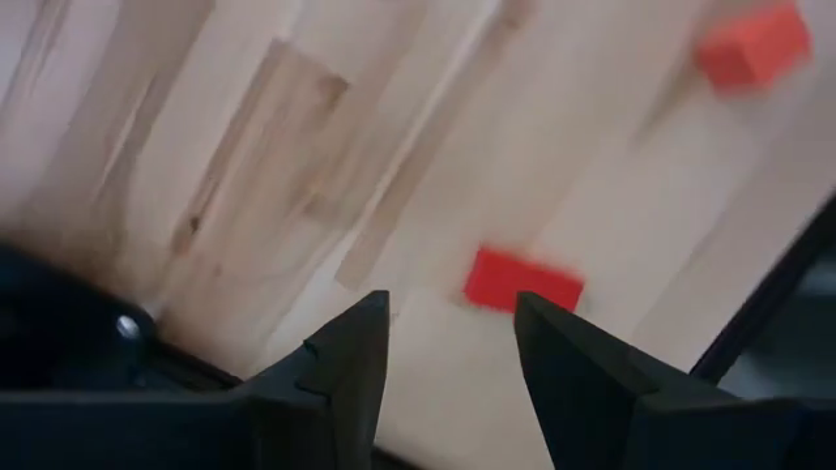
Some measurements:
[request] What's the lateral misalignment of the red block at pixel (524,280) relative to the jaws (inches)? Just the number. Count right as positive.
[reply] +1.9
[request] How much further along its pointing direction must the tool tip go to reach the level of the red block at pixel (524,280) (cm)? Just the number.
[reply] 12.4
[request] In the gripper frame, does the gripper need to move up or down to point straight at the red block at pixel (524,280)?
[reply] down
